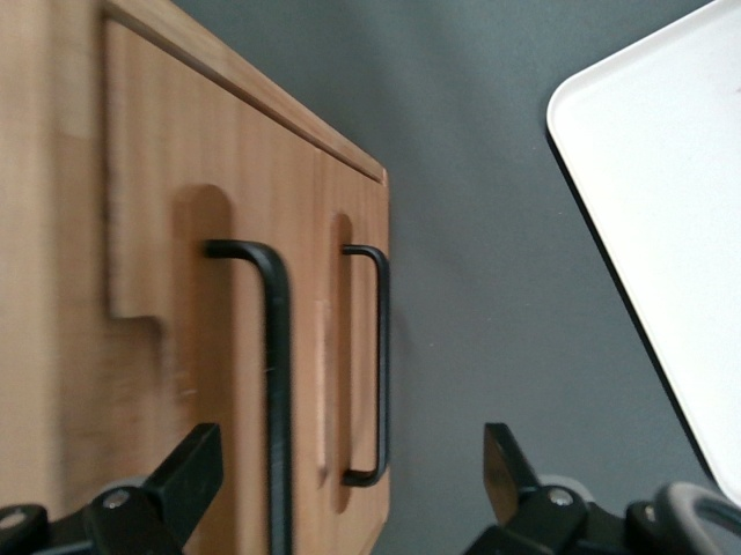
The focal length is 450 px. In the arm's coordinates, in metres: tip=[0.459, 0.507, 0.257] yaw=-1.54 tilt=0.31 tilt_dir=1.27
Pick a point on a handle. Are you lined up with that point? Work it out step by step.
Handle: at (356, 479)
Going straight down, the gripper lands at: (452, 327)
Error right in the picture: about -0.053 m
Error up in the picture: about -0.092 m
Picture right, in the arm's axes = (cos(yaw), sin(yaw)) = (cos(-1.54), sin(-1.54)) = (0.031, -1.000)
Picture up, in the arm's axes = (-sin(yaw), cos(yaw)) = (1.000, 0.031)
Move = error right * picture right + error up * picture up = -0.053 * (0.031, -1.000) + (-0.092) * (1.000, 0.031) = (-0.094, 0.050) m
Goal = tip + move = (0.459, 0.507) + (-0.094, 0.050) = (0.365, 0.557) m
Length of the move = sqrt((-0.094)^2 + 0.050^2) = 0.106 m
Lined up (within 0.02 m)? 0.106 >= 0.02, so no
